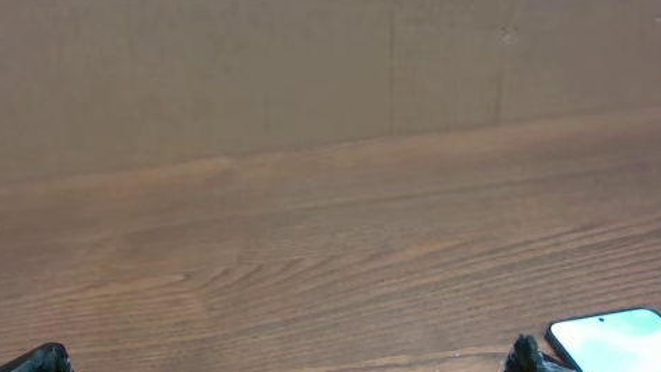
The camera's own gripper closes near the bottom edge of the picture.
You're trying to reach the phone. Move left or right? Return JSON.

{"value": "right"}

Forward distance along the approach axis, fingertips to the phone (cm)? Return JSON.

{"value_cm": 14.0}

